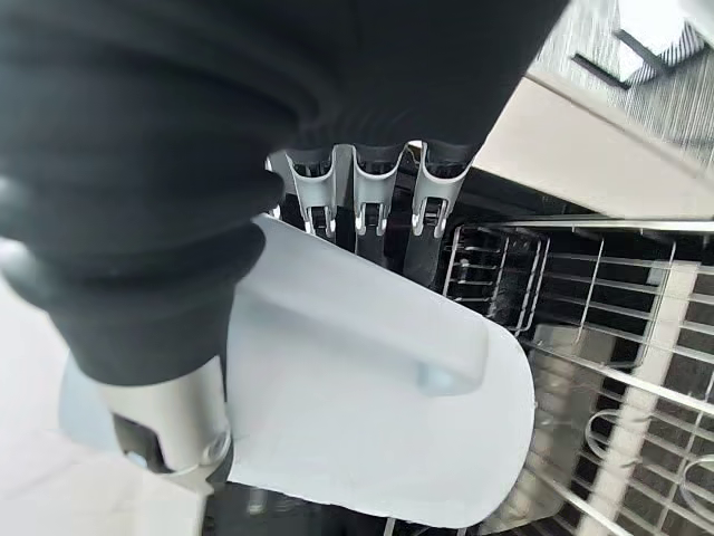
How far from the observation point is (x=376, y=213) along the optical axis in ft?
0.500

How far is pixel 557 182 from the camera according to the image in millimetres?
329

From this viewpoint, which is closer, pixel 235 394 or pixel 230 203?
pixel 230 203

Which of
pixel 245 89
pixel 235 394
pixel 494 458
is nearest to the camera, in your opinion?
pixel 245 89

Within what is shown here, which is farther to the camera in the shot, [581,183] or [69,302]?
[581,183]

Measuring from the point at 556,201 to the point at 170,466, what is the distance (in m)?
0.376

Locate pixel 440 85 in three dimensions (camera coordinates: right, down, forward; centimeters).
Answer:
(1.8, -3.6, 6.3)

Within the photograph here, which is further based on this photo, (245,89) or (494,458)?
(494,458)

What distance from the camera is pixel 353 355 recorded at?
97mm

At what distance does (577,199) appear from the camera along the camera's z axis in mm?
343

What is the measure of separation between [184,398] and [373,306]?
48 mm

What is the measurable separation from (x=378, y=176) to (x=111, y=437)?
115 mm

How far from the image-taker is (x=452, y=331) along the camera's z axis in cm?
9.9

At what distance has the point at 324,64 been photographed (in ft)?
0.175

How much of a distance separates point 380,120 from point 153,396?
0.067m

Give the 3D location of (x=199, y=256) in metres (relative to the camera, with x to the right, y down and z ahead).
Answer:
(-0.022, -0.005, 0.056)

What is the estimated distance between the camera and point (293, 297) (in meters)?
0.084

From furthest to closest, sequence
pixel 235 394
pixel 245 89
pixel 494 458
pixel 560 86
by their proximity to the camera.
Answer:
pixel 560 86, pixel 494 458, pixel 235 394, pixel 245 89

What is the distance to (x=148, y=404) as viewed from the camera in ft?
0.208

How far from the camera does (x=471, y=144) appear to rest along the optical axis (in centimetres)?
9.0

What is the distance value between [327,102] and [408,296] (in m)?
0.053

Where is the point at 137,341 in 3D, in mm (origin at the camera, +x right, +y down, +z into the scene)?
(-33, 9, 57)
